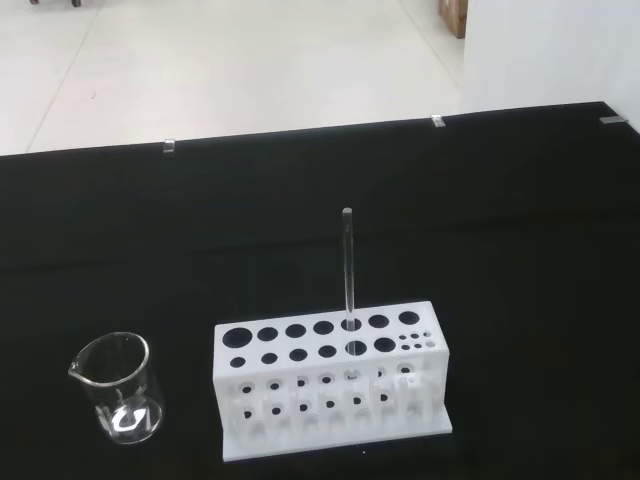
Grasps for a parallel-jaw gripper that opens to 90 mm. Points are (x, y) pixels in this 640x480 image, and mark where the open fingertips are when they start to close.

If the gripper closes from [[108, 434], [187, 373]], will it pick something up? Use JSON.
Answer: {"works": false, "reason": "slips"}

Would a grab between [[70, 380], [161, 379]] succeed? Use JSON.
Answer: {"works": true}

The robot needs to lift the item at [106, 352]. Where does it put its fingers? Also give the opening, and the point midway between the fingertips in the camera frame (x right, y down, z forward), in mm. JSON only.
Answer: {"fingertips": [[69, 399], [161, 360]], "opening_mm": 90, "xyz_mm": [-202, 137, 604]}

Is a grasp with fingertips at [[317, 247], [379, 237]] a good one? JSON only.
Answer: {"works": true}

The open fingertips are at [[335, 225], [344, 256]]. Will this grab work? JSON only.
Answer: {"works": true}

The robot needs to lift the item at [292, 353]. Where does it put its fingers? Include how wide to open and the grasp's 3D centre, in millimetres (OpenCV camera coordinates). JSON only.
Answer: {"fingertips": [[324, 240], [361, 228]], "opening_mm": 36, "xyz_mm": [18, -5, 530]}

